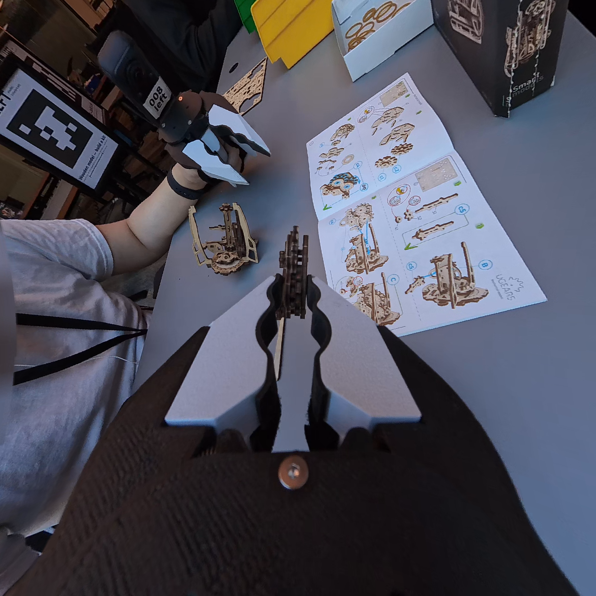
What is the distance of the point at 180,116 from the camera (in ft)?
1.057

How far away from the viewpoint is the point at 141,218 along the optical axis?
0.500 m

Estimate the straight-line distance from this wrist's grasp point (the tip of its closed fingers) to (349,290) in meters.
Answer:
0.096

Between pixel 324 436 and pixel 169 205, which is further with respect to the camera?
pixel 169 205

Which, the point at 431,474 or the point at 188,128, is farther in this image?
the point at 188,128

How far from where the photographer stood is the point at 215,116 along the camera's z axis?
1.019 ft

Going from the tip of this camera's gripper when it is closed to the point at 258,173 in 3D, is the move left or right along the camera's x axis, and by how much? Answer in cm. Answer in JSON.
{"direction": "left", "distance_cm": 6.3}

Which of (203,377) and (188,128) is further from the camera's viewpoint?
(188,128)

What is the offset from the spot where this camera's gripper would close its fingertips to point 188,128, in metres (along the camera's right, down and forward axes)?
(-0.137, -0.201, 0.163)

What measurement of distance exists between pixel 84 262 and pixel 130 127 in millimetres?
3814

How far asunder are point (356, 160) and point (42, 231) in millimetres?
510

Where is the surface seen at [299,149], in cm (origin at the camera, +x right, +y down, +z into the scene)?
(0.2, -21.7, 36.6)

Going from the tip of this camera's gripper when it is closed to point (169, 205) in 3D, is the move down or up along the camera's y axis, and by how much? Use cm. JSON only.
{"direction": "up", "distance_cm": 16.3}

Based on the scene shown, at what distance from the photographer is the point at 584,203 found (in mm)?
161

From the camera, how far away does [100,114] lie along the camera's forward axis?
0.983 meters

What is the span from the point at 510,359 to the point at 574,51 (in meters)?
0.252

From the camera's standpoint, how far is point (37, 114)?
0.735m

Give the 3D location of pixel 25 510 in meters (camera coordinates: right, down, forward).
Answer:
(-0.302, 0.236, 0.277)

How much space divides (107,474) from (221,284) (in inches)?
12.32

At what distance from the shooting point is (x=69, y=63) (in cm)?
407.8

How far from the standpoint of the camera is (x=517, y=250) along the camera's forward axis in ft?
0.566

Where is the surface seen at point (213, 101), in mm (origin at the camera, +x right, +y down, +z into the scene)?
(-107, -247, 315)

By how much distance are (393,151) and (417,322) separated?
7.15 inches

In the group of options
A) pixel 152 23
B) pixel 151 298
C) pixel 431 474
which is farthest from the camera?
pixel 151 298

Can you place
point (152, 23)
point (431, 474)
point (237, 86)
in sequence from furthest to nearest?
point (152, 23)
point (237, 86)
point (431, 474)

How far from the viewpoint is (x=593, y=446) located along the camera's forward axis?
0.411 feet

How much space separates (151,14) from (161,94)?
798mm
